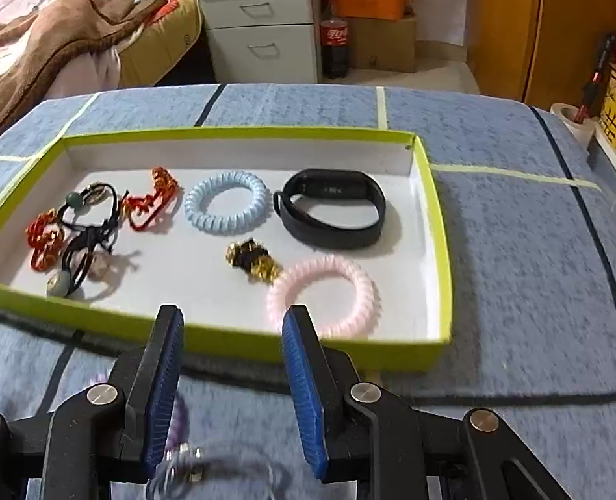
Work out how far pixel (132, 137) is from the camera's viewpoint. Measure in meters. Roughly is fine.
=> approx. 0.27 meters
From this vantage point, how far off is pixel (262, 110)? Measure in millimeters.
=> approx. 328 millimeters
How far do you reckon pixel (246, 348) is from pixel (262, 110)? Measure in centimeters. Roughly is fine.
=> approx. 23 centimeters
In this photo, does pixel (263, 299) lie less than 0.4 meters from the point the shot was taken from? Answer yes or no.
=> yes
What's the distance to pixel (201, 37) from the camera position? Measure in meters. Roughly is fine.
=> approx. 1.22 meters
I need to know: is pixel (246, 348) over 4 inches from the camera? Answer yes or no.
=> yes
